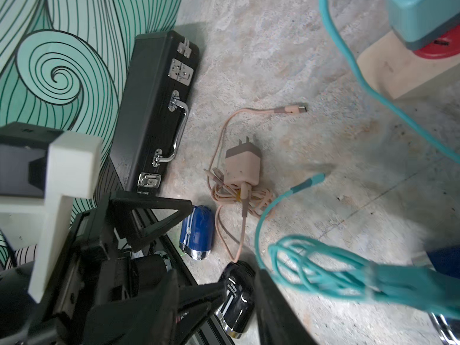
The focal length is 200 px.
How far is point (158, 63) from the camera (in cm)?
34.1
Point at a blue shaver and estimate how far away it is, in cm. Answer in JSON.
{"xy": [196, 231], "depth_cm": 28.7}
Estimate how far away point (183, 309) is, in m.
0.13
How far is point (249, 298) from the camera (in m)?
0.23
